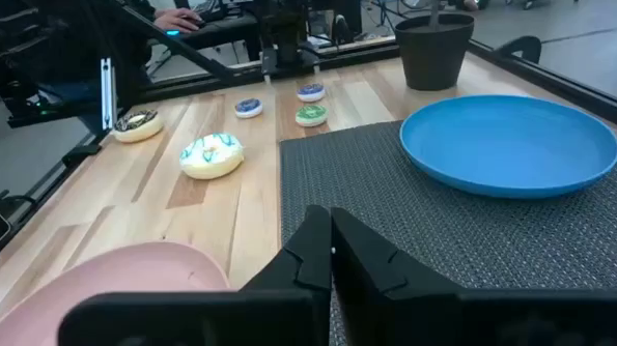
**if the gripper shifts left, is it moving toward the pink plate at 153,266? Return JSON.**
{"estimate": true}

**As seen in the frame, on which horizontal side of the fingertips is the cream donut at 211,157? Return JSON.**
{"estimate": "left"}

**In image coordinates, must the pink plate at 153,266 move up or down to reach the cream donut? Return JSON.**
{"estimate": "up"}

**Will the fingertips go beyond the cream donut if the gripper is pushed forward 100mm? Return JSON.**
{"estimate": false}

